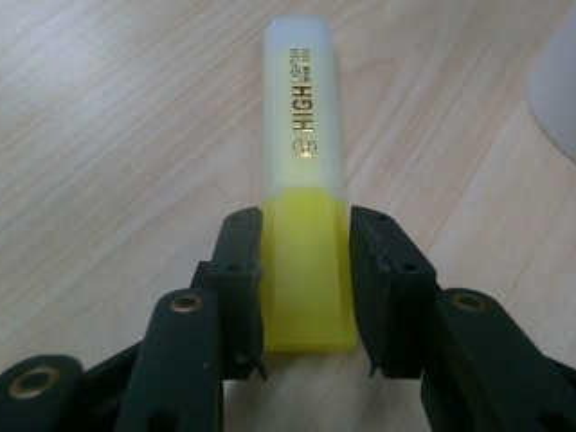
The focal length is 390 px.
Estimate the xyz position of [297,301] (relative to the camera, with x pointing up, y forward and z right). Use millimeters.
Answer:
(-19, 87, 2)

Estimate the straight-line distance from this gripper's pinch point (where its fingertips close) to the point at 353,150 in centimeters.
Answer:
4.0

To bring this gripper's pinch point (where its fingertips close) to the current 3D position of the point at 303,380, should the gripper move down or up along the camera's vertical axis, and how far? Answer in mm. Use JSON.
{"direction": "down", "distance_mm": 35}

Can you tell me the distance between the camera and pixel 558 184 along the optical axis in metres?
0.132

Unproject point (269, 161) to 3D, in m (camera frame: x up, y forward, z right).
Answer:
(0.015, 0.106, -0.005)

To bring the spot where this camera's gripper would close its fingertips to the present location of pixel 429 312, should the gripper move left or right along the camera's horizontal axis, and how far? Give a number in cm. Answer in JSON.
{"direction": "right", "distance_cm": 2.2}

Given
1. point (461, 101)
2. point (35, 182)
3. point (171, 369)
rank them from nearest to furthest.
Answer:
1. point (171, 369)
2. point (35, 182)
3. point (461, 101)

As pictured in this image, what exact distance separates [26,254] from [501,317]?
121 millimetres

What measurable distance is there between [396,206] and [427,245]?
0.050 ft

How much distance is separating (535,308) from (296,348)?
71mm

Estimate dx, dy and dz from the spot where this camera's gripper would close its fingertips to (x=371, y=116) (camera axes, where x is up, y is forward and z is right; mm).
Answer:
(43, 29, 26)

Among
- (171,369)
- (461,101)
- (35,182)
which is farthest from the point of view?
(461,101)

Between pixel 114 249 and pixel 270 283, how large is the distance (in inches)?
2.11

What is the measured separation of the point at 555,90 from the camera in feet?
0.448

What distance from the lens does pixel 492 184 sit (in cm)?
13.1

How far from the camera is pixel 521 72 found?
157 millimetres

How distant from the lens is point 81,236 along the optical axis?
0.114m

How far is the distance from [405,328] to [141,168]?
0.095 meters

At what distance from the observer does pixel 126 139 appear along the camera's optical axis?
0.432ft

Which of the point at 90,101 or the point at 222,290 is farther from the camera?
the point at 90,101

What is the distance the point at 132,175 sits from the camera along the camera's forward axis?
125 mm

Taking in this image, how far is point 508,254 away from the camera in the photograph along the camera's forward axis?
11.9cm

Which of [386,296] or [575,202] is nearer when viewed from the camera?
[386,296]

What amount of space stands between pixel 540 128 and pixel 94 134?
0.158m

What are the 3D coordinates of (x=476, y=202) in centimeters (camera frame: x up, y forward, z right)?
(0.4, 12.7, 6.0)

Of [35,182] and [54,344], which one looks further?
[35,182]

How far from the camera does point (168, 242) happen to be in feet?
0.376
